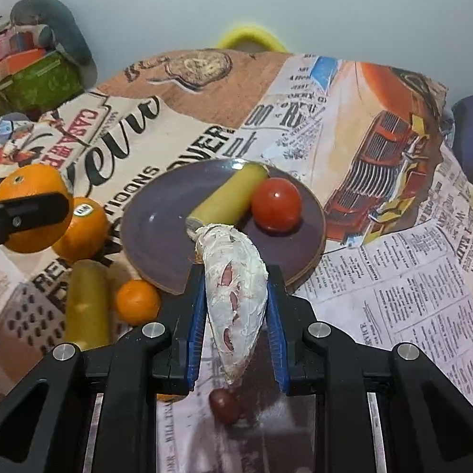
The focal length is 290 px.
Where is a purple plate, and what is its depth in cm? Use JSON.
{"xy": [155, 231], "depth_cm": 27.7}
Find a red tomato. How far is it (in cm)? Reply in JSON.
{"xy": [276, 204], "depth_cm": 25.9}
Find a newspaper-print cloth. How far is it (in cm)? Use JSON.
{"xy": [406, 293], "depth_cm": 20.9}
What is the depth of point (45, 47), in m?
1.170
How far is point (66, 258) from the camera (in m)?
0.252
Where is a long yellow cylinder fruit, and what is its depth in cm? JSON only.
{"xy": [87, 304], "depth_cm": 19.6}
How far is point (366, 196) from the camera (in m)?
0.302
